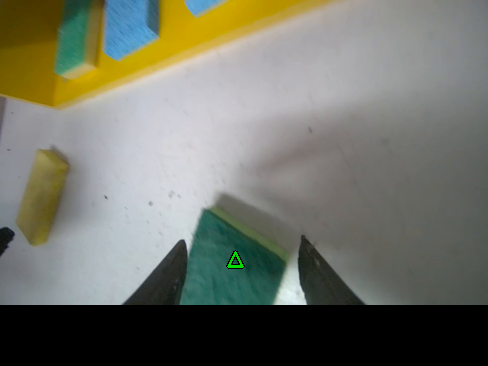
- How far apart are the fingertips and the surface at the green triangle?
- about 3.0cm
